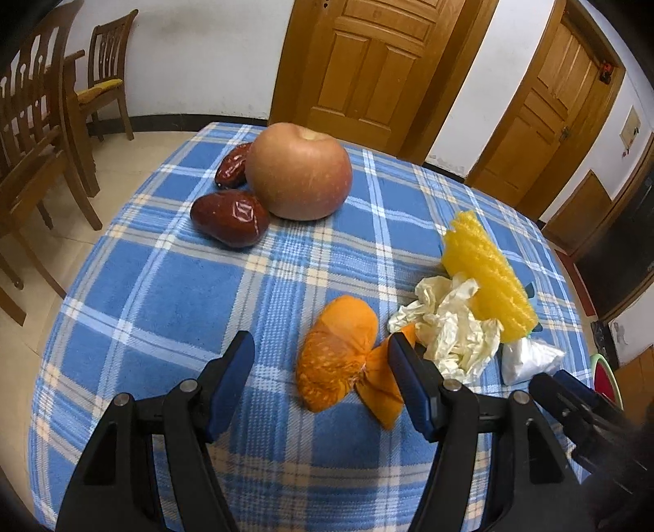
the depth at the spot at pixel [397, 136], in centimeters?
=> About 145.8 cm
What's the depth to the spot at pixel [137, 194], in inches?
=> About 6.3 in
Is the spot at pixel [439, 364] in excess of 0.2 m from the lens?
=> No
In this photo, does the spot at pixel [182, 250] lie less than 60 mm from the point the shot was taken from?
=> No
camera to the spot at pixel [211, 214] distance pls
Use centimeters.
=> About 13.8 cm
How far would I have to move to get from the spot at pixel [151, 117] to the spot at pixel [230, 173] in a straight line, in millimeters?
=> About 1674 mm
